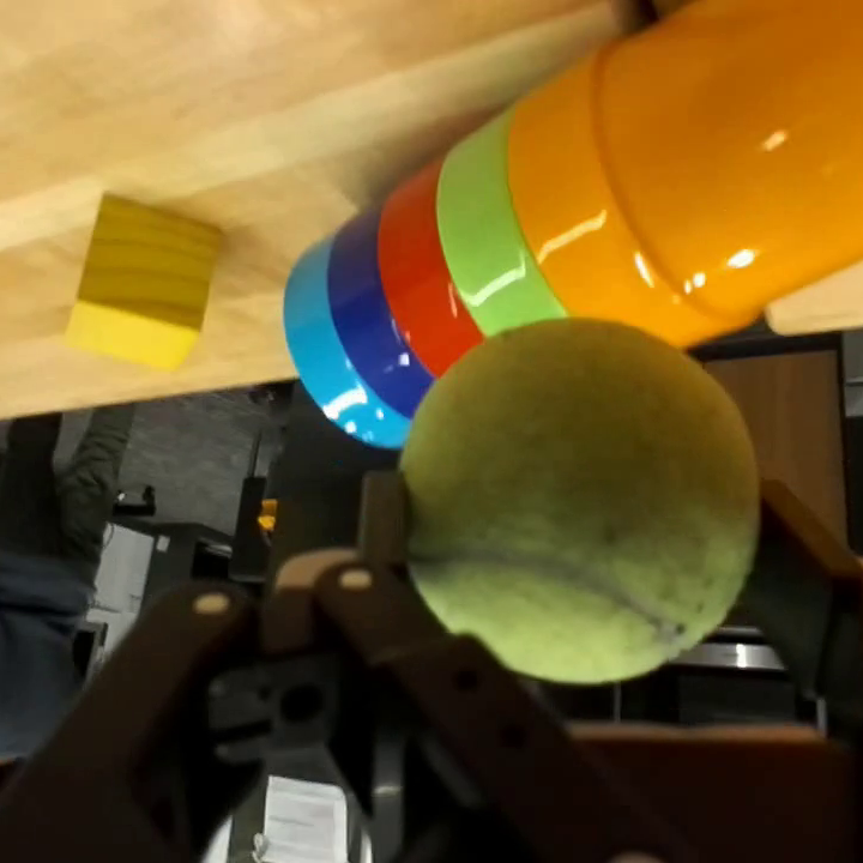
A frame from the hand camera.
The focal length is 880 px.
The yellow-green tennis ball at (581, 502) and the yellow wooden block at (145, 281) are 28 centimeters apart.
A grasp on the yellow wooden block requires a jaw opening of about 5 centimeters.
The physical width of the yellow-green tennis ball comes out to 6 centimeters.
